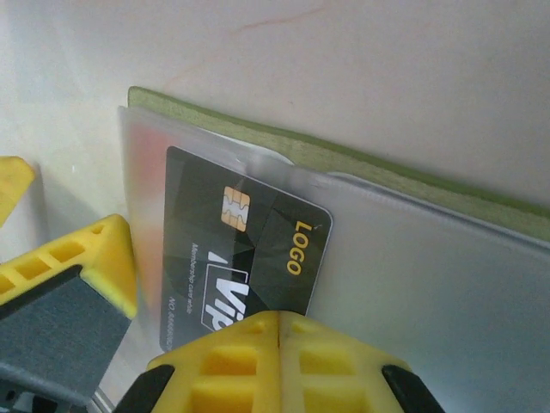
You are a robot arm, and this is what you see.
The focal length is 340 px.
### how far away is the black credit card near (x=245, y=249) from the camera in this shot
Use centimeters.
About 10.5 centimeters.

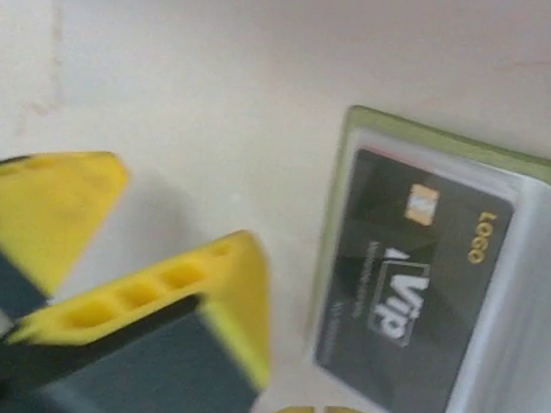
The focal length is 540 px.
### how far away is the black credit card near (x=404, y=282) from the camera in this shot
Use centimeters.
About 16.9 centimeters.

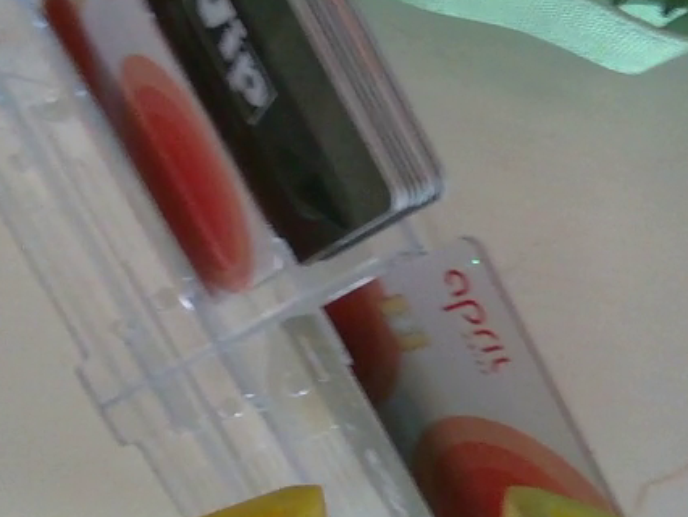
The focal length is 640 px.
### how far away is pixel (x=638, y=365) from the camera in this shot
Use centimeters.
About 21.1 centimeters.

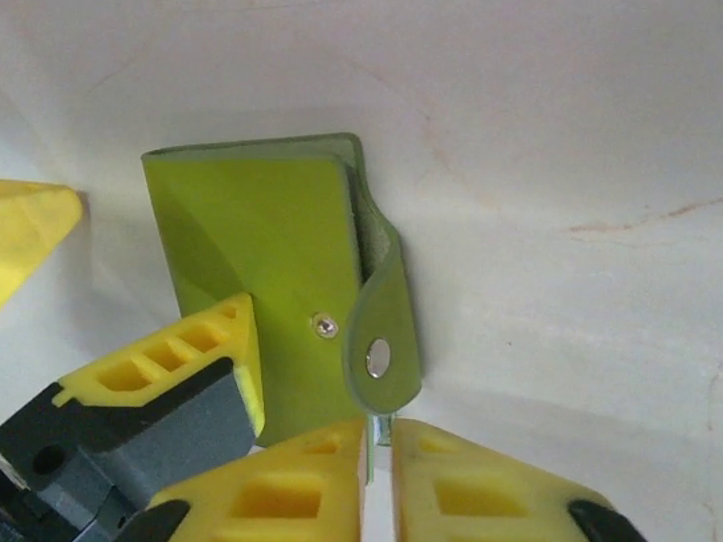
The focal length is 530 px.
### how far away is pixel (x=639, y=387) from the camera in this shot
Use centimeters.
About 13.4 centimeters.

